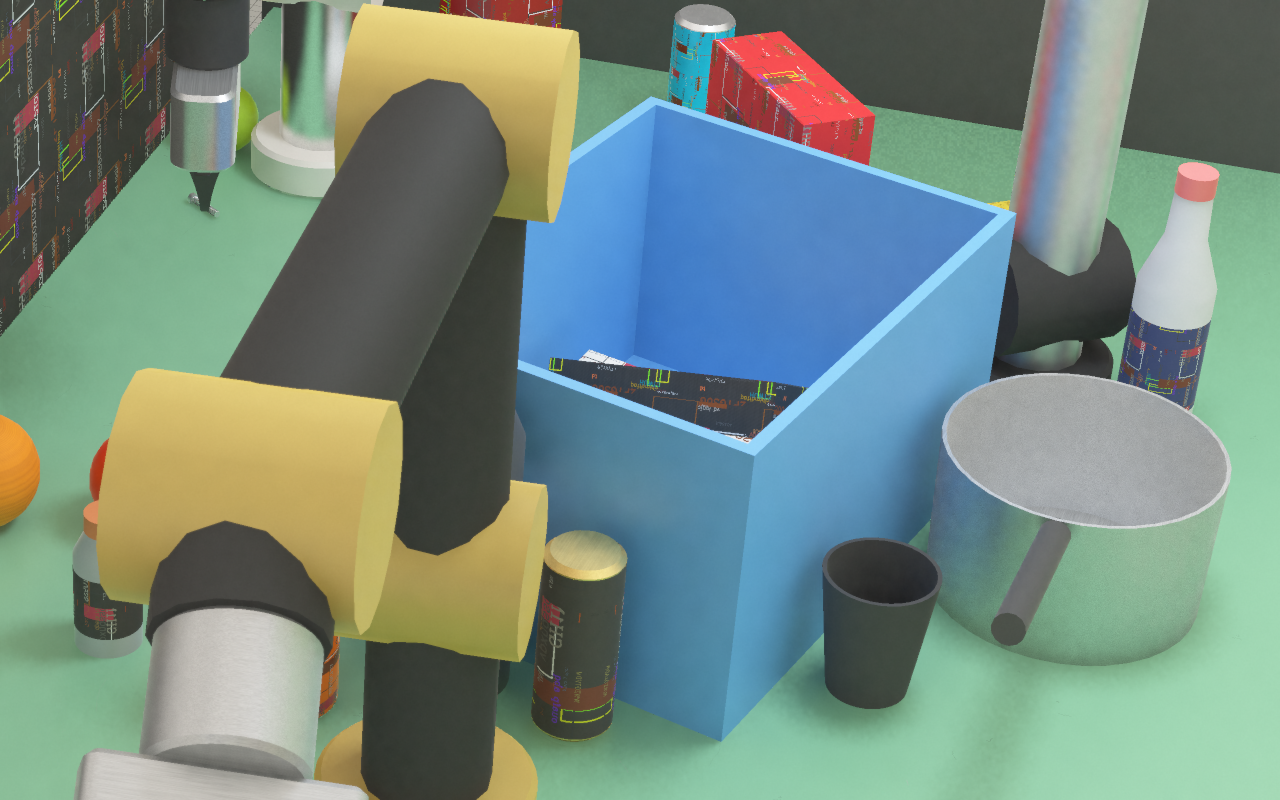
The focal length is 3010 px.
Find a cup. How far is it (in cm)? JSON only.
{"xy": [875, 618], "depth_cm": 194.5}
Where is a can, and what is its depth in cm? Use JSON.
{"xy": [578, 635], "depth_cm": 189.2}
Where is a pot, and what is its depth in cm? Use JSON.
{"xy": [1085, 478], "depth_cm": 220.2}
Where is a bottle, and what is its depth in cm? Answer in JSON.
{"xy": [1175, 296], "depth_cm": 222.1}
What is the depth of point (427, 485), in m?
1.690
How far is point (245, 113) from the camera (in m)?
2.578
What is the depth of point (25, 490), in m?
2.068
